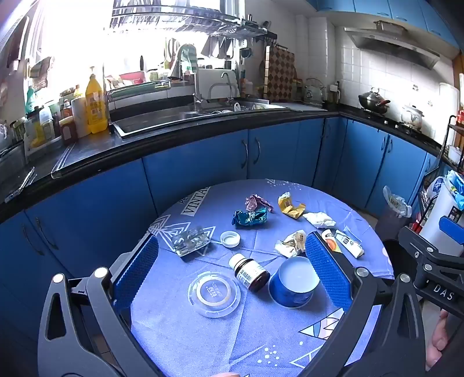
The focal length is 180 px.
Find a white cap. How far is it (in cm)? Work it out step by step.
Position in the image: (230, 239)
Edges: (220, 239), (240, 239)
Apparent span = 240 - 220 = 20 px
Actual span ≈ 4.2 cm
Distance = focal length × actual span / apparent span = 180 × 4.2 / 20 = 37.8 cm
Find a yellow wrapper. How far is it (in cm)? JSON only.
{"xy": [291, 209], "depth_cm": 43.6}
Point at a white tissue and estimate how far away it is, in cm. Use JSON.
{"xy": [320, 219], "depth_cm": 38.4}
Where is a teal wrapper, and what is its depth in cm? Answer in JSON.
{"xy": [250, 218], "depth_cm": 39.4}
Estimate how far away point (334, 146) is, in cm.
131.4
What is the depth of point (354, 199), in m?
1.333
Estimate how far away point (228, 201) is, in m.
0.482
